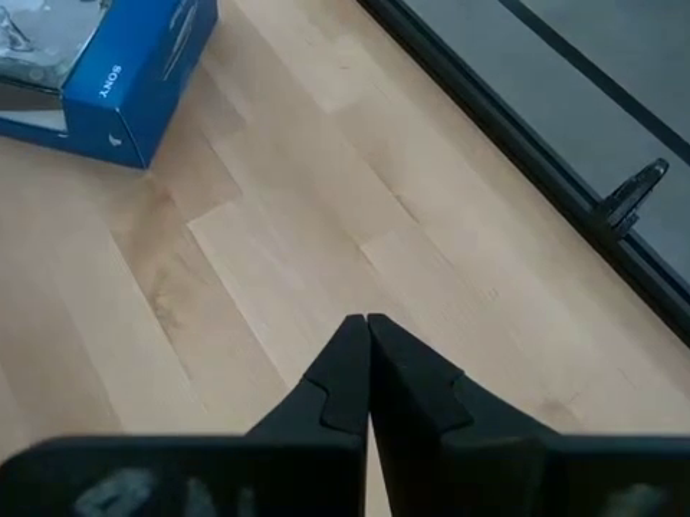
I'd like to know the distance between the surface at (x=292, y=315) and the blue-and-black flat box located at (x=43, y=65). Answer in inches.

I'd say 9.0 in.

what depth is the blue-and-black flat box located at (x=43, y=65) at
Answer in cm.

Its depth is about 28.9 cm.

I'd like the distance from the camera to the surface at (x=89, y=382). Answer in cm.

27.2 cm, roughly.

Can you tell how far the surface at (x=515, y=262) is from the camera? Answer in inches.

Roughly 13.5 in.

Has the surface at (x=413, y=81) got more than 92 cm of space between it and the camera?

No.

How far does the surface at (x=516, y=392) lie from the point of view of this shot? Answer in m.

The camera is 0.302 m from the surface at (x=516, y=392).

